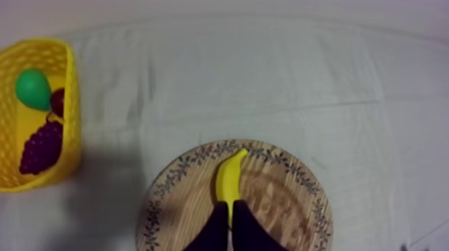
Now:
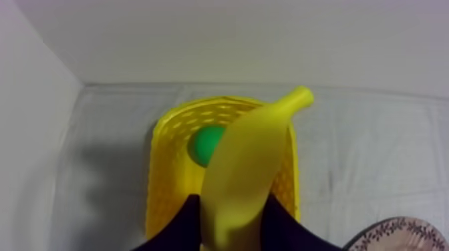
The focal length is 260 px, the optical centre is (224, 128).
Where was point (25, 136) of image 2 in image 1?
out of view
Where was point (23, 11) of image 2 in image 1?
out of view
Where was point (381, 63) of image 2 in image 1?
out of view
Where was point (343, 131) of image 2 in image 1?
[155, 56]
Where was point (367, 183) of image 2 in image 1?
[182, 104]
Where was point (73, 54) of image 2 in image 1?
out of view
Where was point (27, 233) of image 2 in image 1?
out of view
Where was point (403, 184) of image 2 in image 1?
[230, 103]
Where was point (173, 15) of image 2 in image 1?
out of view
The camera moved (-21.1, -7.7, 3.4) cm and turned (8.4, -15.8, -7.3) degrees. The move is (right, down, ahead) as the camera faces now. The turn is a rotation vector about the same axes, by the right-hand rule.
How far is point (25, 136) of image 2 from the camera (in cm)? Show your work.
Same point in image 1: out of view, so can't triangulate
Estimated depth ≈ 34.9 cm
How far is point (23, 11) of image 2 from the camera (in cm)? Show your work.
Same point in image 1: out of view, so can't triangulate
Estimated depth ≈ 30.7 cm
